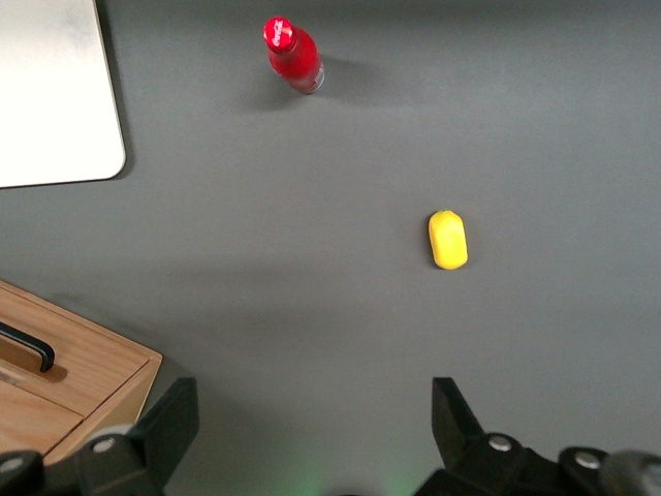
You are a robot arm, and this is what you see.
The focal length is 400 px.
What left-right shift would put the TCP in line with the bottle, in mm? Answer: 30 to the left
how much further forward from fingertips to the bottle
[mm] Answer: 255
